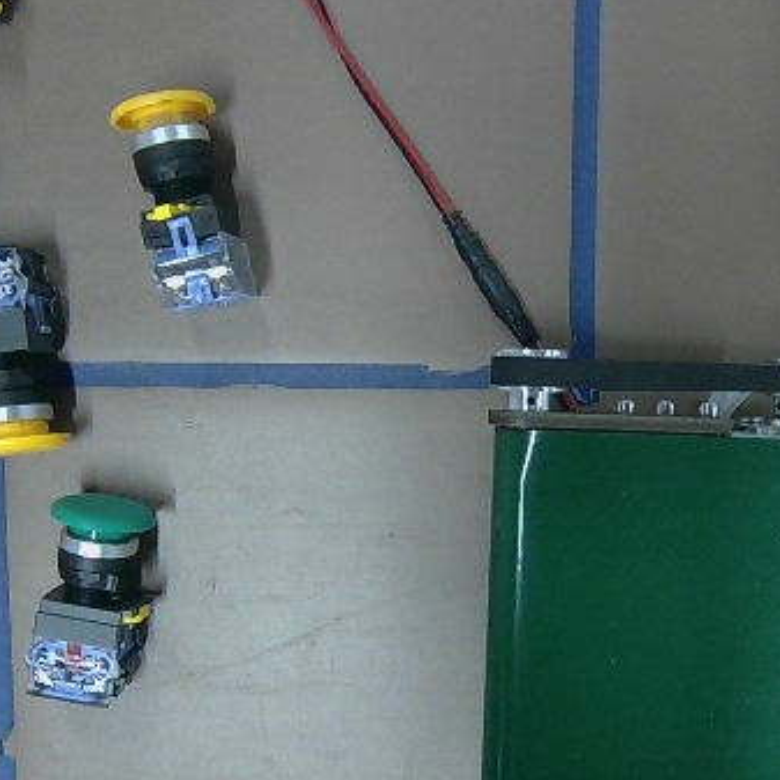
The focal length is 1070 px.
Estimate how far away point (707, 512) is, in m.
0.366
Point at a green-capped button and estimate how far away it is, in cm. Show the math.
Position in the image: (96, 517)
Endpoints: (54, 517), (153, 517)
Apparent span = 153 - 54 = 99 px
Physical span ≈ 3.6 cm
Depth = focal length · physical span / apparent span = 1070 · 3.6 / 99 = 38.9 cm
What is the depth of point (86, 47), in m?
0.416
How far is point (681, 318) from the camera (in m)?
0.429
